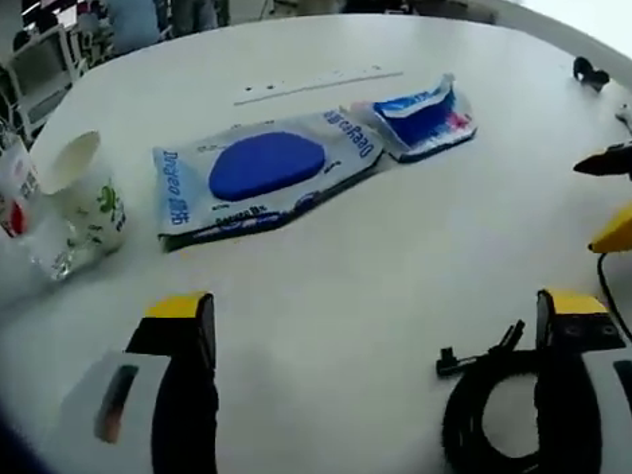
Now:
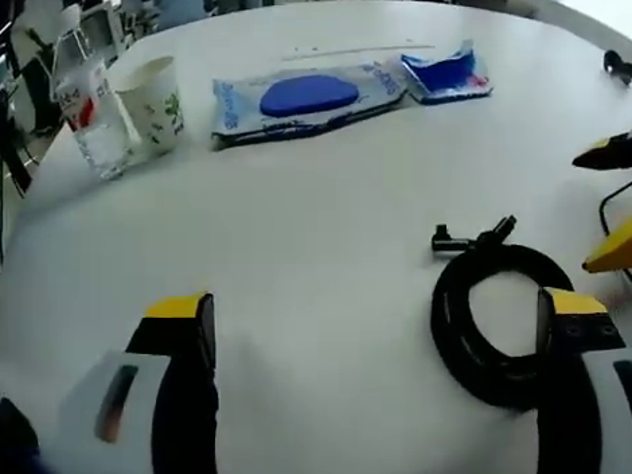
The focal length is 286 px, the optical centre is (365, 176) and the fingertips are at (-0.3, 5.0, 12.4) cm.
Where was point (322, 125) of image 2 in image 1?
[287, 213]
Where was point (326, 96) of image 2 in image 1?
[288, 166]
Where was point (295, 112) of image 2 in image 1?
[253, 193]
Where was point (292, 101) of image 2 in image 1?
[248, 178]
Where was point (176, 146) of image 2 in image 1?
[123, 243]
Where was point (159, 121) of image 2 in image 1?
[96, 222]
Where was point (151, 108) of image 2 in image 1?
[83, 210]
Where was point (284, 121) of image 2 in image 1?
[241, 210]
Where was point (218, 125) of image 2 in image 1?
[163, 221]
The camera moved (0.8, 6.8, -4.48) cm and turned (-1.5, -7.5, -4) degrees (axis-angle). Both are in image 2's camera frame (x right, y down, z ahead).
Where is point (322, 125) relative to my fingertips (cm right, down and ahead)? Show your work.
Same point in image 1: (287, 213)
Lens distortion: small
With the camera's turn undone = (287, 213) rotated by (1.5, 7.5, 4) degrees = (324, 200)
Parallax in y = 200 - 125 = 75 px
Pixels from centre = 200 - 176 = 24 px
Depth = (focal length * move down - pixels from centre * move ahead) / parallax = (286 * 6.8 - 24 * (-4.48)) / 75 = (1944.8 - (-107.52)) / 75 = 2052.32 / 75 = 27.4 cm
Right of the camera ~ -4.3 cm
Down from the camera ~ -4.9 cm
Offset = (right, down, depth) - fingertips = (-4.3, -4.9, 27.4) - (-0.3, 5.0, 12.4) = (-4.0, -9.9, 15.0) cm
Would the fingertips close on that exact spot? no
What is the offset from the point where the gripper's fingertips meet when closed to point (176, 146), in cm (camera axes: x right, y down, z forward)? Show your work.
Same point in image 1: (123, 243)
Lens distortion: too large to triangulate
Depth by eye ~ 24.5 cm
Right of the camera ~ -19.4 cm
Down from the camera ~ -3.1 cm
Offset = (right, down, depth) - fingertips = (-19.4, -3.1, 24.5) - (-0.3, 5.0, 12.4) = (-19.1, -8.1, 12.1) cm
Would the fingertips close on that exact spot? no
